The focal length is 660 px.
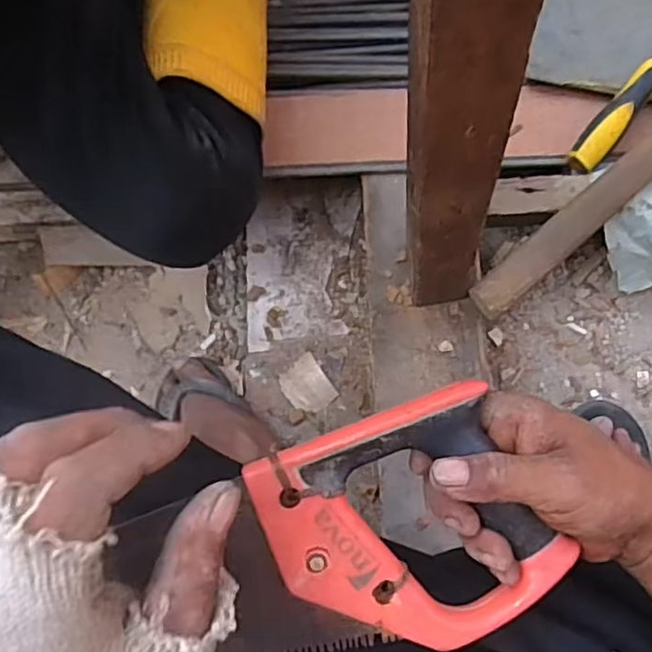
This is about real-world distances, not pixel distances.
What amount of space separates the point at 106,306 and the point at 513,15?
0.640 m

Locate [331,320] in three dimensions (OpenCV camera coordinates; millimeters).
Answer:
(7, -5, 735)

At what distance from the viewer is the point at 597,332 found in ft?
2.315

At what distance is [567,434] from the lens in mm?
318

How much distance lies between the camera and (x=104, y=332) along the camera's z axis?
0.821 metres

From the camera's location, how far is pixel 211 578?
9.25 inches

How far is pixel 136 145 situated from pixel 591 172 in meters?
0.416

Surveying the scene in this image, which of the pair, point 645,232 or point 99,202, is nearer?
point 99,202

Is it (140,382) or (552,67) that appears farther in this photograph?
(140,382)

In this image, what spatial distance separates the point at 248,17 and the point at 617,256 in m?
0.428

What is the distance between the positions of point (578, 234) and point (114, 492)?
513 mm

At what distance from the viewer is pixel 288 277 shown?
2.492 ft

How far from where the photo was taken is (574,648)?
35.2cm

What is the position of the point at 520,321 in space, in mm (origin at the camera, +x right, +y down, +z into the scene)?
(215, -4, 716)

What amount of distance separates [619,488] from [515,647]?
0.115 m

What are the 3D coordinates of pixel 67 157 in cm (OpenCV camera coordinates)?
(-20.4, -13.3, 56.4)

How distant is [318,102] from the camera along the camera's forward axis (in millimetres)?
718

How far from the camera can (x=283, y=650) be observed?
33.1 centimetres

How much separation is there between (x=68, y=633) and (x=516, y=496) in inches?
7.78

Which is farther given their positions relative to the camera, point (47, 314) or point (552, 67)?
point (47, 314)

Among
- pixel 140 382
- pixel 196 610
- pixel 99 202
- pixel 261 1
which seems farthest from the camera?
pixel 140 382

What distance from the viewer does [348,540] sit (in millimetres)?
322

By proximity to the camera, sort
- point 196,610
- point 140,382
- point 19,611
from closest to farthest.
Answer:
point 19,611, point 196,610, point 140,382
